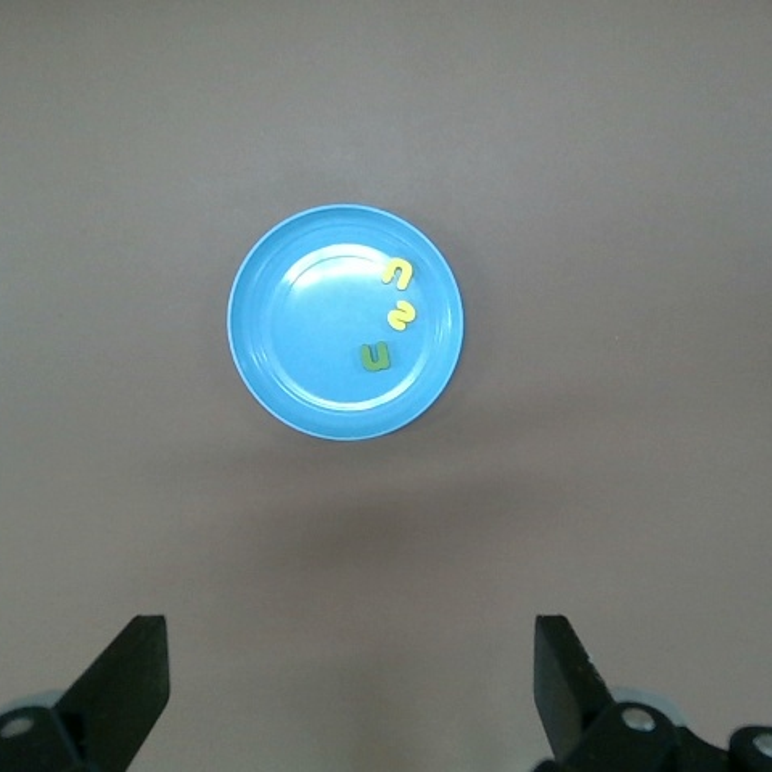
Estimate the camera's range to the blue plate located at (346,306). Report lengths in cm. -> Close to 53.9 centimeters.
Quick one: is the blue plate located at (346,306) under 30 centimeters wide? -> yes
